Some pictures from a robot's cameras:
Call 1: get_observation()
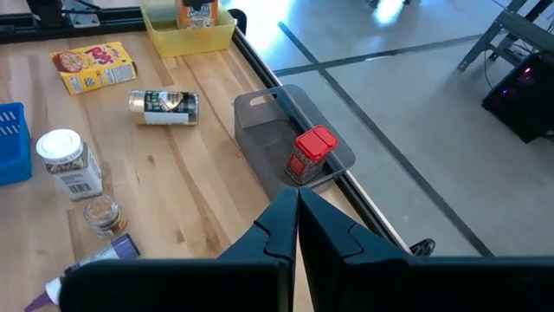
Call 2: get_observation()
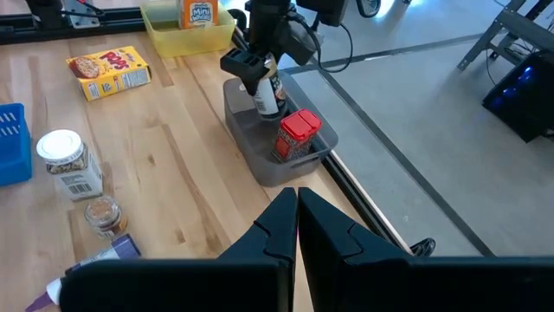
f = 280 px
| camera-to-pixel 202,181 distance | 18.2 inches. |
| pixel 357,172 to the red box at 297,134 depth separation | 47.8 inches. |
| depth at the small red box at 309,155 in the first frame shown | 17.0 inches. |
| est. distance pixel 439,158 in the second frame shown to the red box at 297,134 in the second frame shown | 70.5 inches. |
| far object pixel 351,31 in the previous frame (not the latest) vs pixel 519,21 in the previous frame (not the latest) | Pixel 351,31 in the previous frame (not the latest). |
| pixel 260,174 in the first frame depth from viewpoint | 18.5 inches. |
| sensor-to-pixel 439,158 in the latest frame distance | 74.2 inches. |
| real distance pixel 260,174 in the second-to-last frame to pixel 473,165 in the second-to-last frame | 77.0 inches. |
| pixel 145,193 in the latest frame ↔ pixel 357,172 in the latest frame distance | 55.6 inches. |
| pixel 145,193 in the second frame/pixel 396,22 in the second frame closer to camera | Pixel 145,193 in the second frame. |
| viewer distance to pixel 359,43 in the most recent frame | 101.4 inches. |
